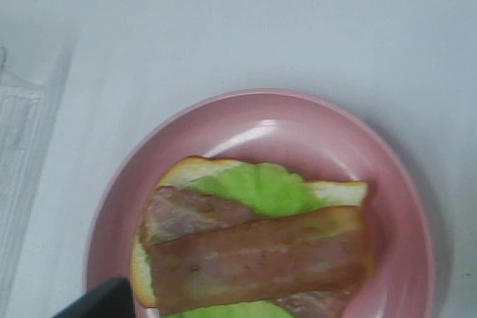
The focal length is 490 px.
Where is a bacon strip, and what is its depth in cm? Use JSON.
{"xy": [259, 259], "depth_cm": 27.1}
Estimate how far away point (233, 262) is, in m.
0.273
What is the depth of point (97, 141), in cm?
34.4
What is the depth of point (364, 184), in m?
0.275
